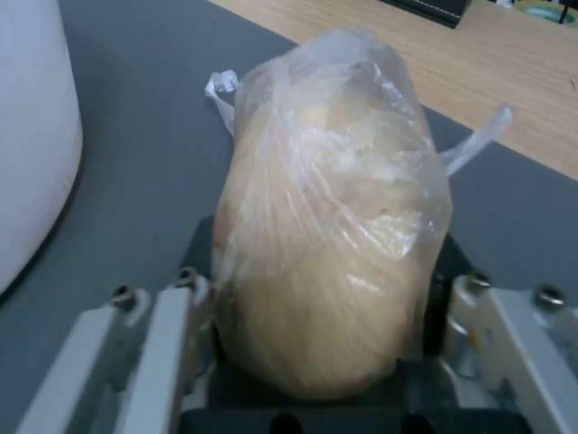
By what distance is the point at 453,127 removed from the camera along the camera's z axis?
0.563ft

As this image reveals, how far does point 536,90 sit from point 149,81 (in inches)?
10.64

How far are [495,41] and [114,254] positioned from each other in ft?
1.052

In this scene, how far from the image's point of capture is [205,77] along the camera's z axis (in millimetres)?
181

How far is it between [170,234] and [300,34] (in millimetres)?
171

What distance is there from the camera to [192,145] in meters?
0.146

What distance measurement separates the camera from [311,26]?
242 millimetres

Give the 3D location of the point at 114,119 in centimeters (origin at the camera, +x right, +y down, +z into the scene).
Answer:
(-9.3, -3.9, 15.3)

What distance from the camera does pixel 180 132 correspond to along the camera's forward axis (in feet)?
0.493

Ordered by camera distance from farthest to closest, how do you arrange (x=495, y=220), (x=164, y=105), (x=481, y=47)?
(x=481, y=47) → (x=164, y=105) → (x=495, y=220)

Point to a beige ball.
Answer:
(325, 211)

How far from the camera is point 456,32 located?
262 millimetres

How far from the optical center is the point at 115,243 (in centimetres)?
11.5

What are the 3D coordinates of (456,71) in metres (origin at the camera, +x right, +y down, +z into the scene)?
(0.126, -0.083, 0.219)

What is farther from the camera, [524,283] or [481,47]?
[481,47]

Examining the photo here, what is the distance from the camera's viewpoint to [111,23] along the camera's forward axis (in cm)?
21.0

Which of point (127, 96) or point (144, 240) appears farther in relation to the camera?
point (127, 96)

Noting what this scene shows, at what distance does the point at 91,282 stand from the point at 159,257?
0.024 metres
